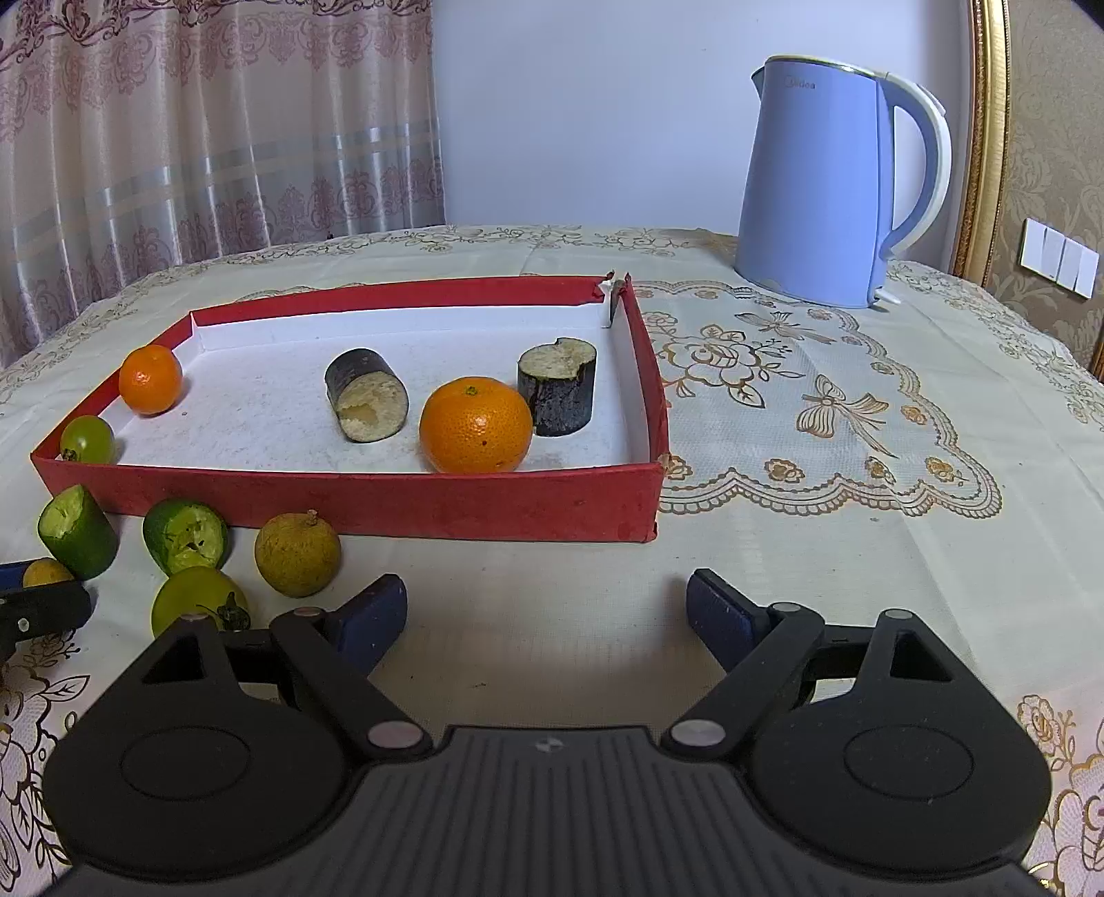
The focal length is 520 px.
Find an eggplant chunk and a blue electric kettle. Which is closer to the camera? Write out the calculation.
Eggplant chunk: pixel (553, 375), depth ~ 21.3 cm
Blue electric kettle: pixel (818, 234), depth ~ 37.1 cm
Depths: 21.3 < 37.1
Answer: eggplant chunk
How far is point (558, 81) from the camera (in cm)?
92.6
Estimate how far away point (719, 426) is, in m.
0.238
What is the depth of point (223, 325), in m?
0.315
